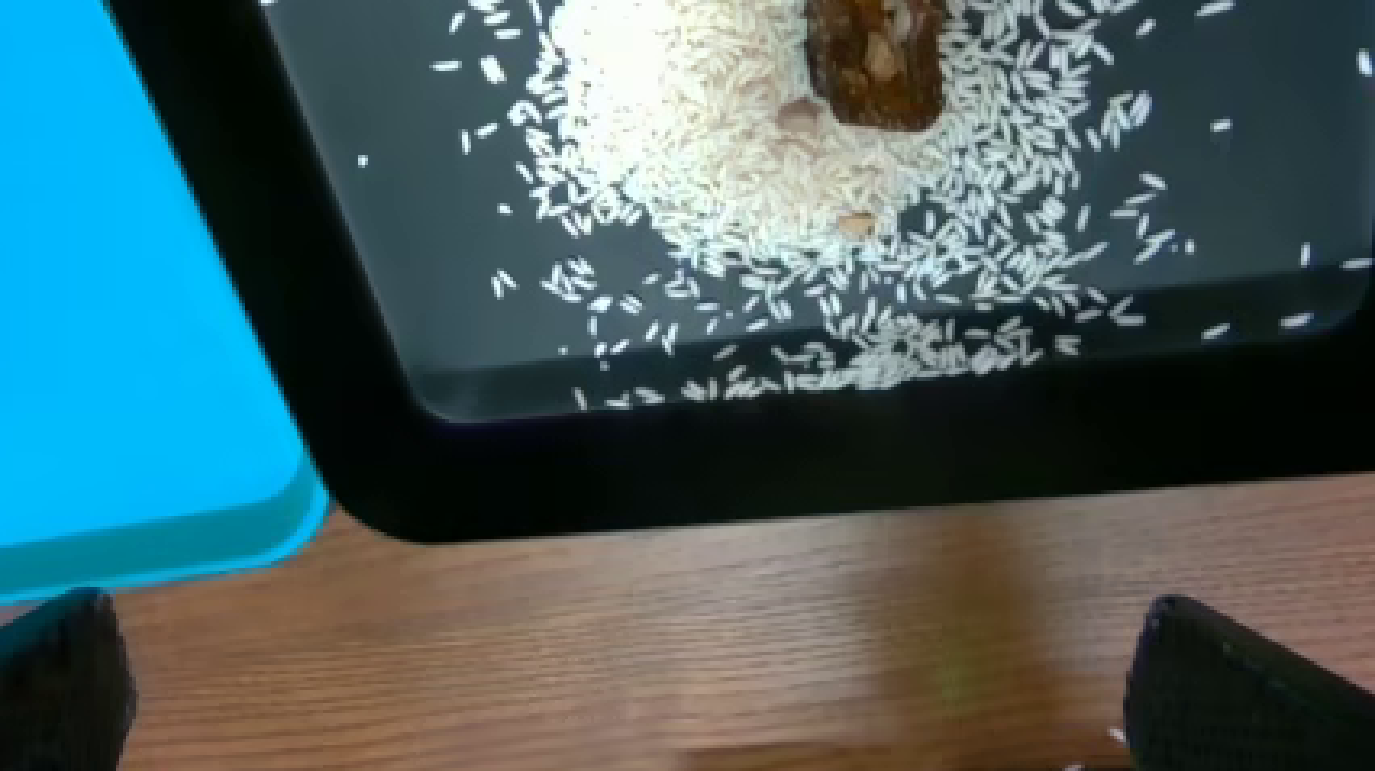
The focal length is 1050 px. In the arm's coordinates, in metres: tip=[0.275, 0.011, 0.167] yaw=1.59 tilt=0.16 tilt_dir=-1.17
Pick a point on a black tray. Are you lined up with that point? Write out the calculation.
Black tray: pixel (1354, 398)
Where the gripper would land: (739, 77)
Error right in the picture: about 0.146 m
Error up in the picture: about -0.065 m
Picture right, in the arm's axes = (cos(yaw), sin(yaw)) = (cos(1.59), sin(1.59)) = (-0.019, 1.000)
Picture up, in the arm's axes = (-sin(yaw), cos(yaw)) = (-1.000, -0.019)
Move = error right * picture right + error up * picture up = 0.146 * (-0.019, 1.000) + (-0.065) * (-1.000, -0.019) = (0.062, 0.147) m
Target = tip + move = (0.275, 0.011) + (0.062, 0.147) = (0.337, 0.158) m
Length of the move = sqrt(0.062^2 + 0.147^2) = 0.160 m
Lined up (within 0.02 m)? 0.160 >= 0.02, so no
